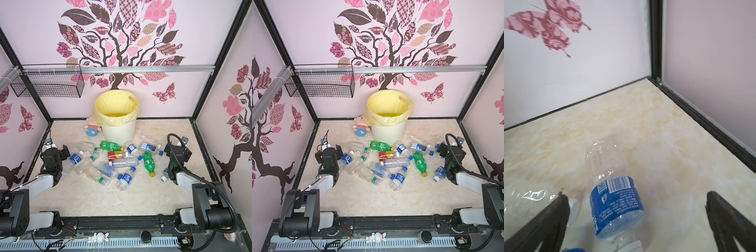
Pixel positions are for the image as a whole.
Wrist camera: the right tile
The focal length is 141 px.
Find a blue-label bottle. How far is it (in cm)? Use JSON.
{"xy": [615, 207], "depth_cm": 16.2}
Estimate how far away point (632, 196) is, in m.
0.176
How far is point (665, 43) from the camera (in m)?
0.433
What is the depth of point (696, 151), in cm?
27.0
